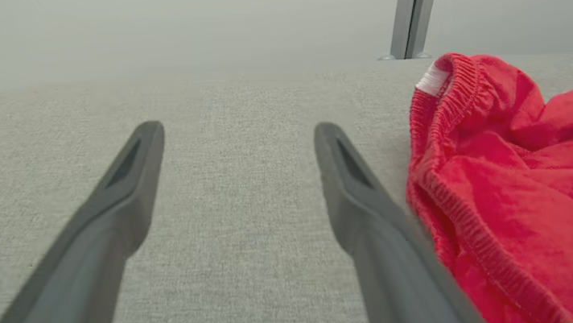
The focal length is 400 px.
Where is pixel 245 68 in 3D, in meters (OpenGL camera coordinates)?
(-0.078, 0.178, -0.739)

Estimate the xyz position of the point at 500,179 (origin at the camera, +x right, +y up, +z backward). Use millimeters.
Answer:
(119, -9, -233)

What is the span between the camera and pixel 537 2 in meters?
0.70

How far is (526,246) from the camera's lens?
0.669 feet

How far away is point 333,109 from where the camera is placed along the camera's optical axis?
34.8cm

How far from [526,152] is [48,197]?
1.065ft

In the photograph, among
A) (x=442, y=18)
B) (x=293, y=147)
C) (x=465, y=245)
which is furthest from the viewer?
(x=442, y=18)

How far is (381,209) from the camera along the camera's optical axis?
79 mm

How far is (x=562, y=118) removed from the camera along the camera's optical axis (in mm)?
258

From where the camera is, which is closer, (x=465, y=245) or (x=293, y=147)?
(x=465, y=245)

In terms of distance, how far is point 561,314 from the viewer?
6.15 inches

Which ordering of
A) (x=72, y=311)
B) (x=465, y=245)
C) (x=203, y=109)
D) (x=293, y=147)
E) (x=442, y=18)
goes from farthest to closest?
(x=442, y=18) → (x=203, y=109) → (x=293, y=147) → (x=465, y=245) → (x=72, y=311)

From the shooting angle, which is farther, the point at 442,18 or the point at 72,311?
the point at 442,18

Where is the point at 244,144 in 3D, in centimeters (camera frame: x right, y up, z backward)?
(-3.3, 1.4, -31.1)

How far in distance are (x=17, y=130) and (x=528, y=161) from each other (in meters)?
0.41

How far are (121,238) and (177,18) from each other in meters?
0.67

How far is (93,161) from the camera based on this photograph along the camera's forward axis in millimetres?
301

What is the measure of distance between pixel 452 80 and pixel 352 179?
0.18 m

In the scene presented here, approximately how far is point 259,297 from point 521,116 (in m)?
0.21

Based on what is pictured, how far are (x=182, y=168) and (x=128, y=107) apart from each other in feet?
0.42

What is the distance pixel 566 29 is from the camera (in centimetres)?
74.2

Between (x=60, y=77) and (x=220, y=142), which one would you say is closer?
(x=220, y=142)

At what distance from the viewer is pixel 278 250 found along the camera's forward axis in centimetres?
23.3
